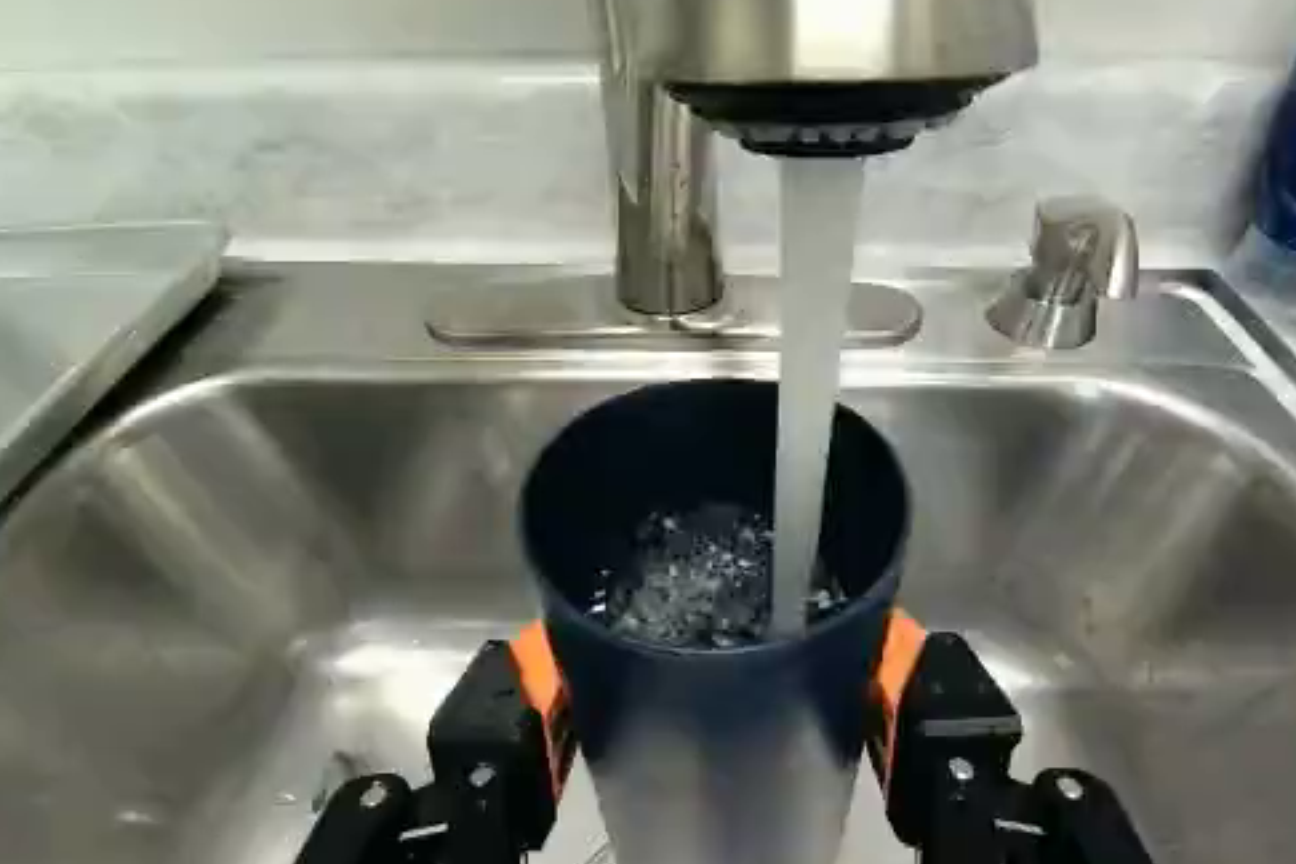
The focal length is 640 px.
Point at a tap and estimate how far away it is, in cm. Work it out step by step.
Location: (1084, 254)
Edge pixels: (1041, 346), (1107, 203)
Size in pixels = √((1107 − 1041)² + (346 − 203)²) = 157 px
Physical size ≈ 7.1 cm
Distance = focal length × physical size ÷ size in pixels = 640 × 7.1 ÷ 157 = 28.9 cm
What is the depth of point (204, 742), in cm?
34.1
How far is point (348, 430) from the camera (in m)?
0.338
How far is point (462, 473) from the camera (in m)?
0.356
